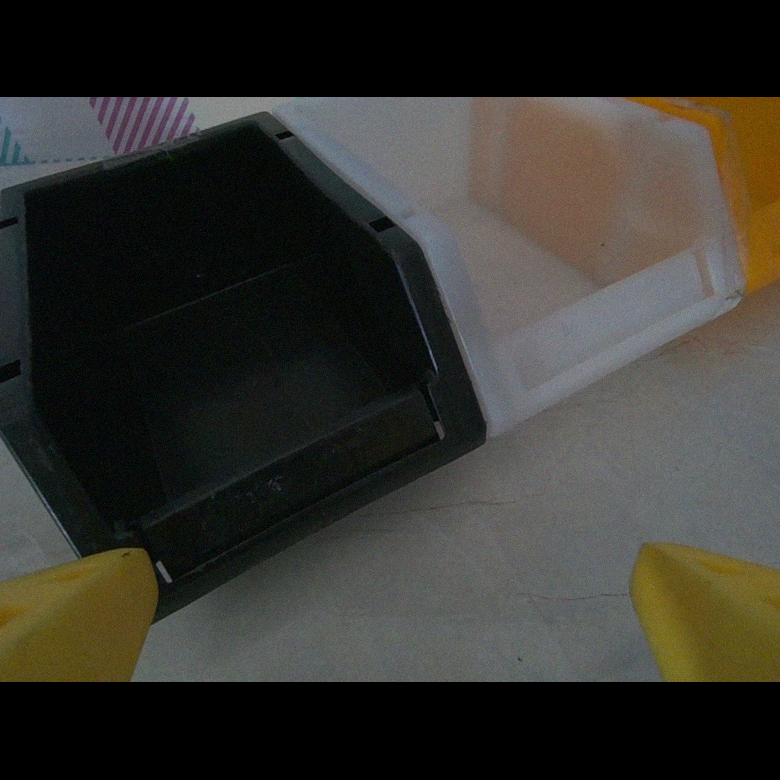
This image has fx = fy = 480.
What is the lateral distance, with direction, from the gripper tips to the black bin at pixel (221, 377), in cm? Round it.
Left: 8 cm.
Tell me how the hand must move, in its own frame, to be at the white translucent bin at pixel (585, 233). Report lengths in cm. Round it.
Right: 10 cm, up: 4 cm, forward: 17 cm.
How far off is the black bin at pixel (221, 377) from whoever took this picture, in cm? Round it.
22 cm.
